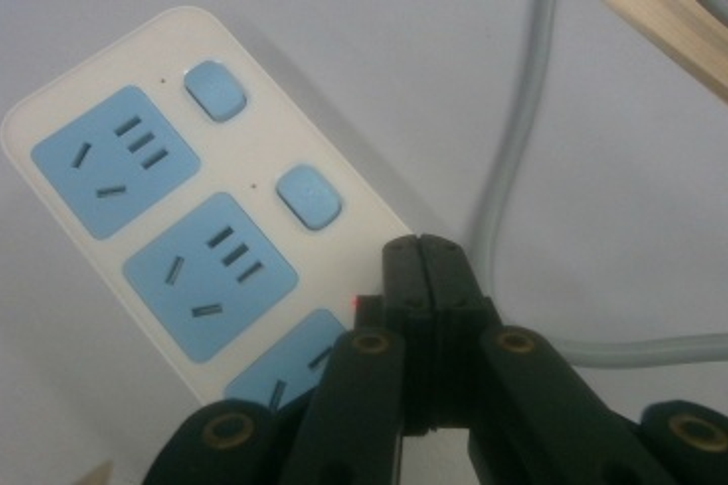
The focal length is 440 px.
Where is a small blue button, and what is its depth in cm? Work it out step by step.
Position in the image: (211, 85)
Edge pixels: (199, 104), (231, 77)
Size in the image = √((231 − 199)² + (104 − 77)²) = 42 px
True size ≈ 1.2 cm
Depth = focal length × true size ÷ size in the image = 440 × 1.2 ÷ 42 = 12.6 cm
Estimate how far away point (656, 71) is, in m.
0.179
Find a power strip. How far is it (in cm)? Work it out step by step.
Position in the image: (221, 215)
Edge pixels: (112, 288), (313, 125)
Size in the image = √((313 − 112)² + (288 − 125)²) = 259 px
True size ≈ 7.0 cm
Depth = focal length × true size ÷ size in the image = 440 × 7.0 ÷ 259 = 11.9 cm
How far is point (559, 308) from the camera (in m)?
0.153
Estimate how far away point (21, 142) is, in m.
0.120
